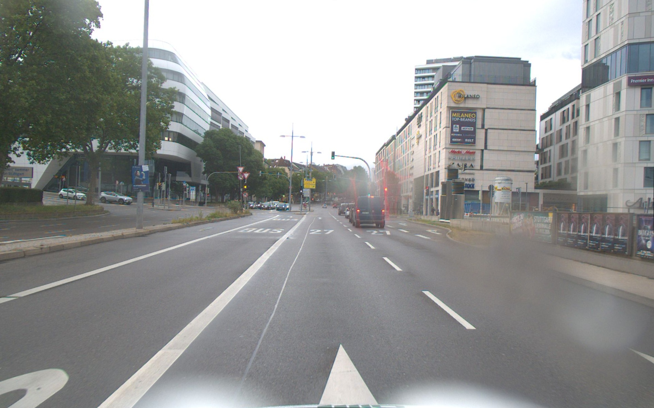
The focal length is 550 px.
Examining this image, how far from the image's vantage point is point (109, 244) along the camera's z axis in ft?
60.7

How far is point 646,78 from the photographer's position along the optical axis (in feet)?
205

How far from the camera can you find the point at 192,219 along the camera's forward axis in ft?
125

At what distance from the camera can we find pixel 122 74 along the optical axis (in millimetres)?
53307

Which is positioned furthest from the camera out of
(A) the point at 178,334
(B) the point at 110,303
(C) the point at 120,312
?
(B) the point at 110,303

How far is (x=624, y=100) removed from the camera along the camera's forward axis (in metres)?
64.0

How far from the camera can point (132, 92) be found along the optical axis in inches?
2296

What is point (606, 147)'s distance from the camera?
68.0 meters

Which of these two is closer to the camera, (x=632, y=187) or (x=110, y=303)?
(x=110, y=303)

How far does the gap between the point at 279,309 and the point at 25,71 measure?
3243cm

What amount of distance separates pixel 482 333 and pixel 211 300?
429 cm

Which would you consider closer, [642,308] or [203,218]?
[642,308]

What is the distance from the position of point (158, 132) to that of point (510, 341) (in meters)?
58.9

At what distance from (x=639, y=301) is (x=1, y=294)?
34.9 ft

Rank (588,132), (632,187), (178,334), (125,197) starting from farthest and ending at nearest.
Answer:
1. (125,197)
2. (588,132)
3. (632,187)
4. (178,334)

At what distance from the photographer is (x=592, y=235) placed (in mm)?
13747

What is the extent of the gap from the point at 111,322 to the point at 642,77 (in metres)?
69.0

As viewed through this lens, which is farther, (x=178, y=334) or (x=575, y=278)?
(x=575, y=278)

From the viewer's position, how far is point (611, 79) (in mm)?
67121

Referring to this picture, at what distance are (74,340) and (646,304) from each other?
8.42 m

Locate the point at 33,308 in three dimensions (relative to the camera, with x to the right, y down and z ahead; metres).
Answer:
(-4.42, 1.52, 8.14)

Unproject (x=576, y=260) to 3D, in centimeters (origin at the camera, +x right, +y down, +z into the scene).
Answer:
(643, 150, 1447)

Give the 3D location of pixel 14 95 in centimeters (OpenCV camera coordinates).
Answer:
(-1809, -574, 3134)
